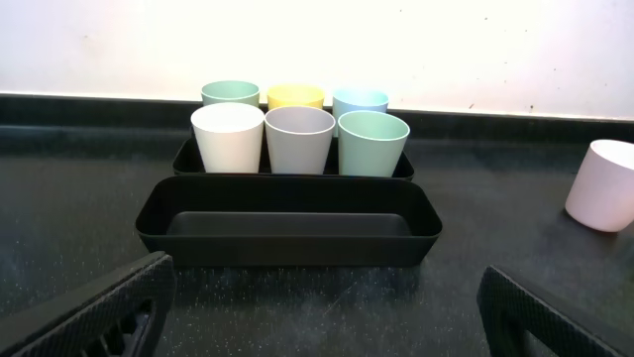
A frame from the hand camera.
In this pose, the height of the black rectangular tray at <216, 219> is 4.2 cm.
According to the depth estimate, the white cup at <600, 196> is 34.7 cm from the camera.
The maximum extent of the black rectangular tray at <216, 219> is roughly 26.6 cm.
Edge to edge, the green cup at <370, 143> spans 6.8 cm.
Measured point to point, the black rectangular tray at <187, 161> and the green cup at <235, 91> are 12.5 cm apart.
